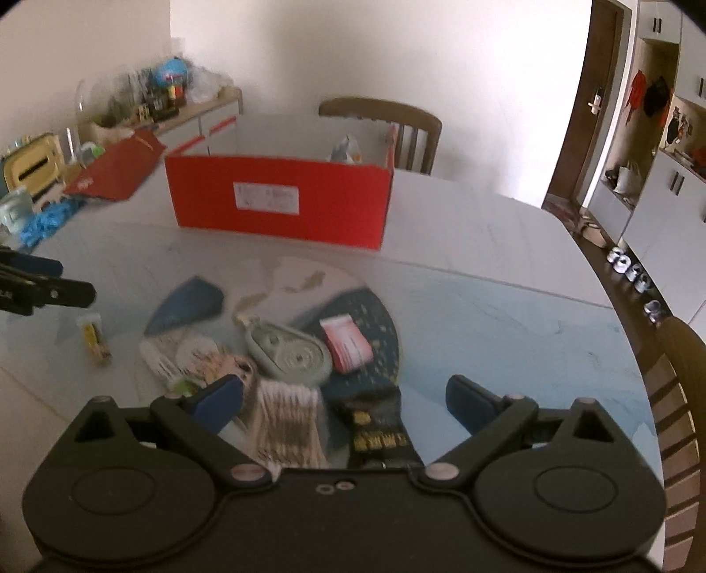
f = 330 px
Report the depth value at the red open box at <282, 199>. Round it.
around 0.35 m
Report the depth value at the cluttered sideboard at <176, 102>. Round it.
around 0.94 m
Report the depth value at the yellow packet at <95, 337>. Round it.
around 0.24 m
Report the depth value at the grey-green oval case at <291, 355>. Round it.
around 0.26 m
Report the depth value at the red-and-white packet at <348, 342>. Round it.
around 0.26 m
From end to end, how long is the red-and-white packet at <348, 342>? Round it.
around 0.05 m
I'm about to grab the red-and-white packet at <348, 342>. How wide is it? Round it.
around 0.03 m
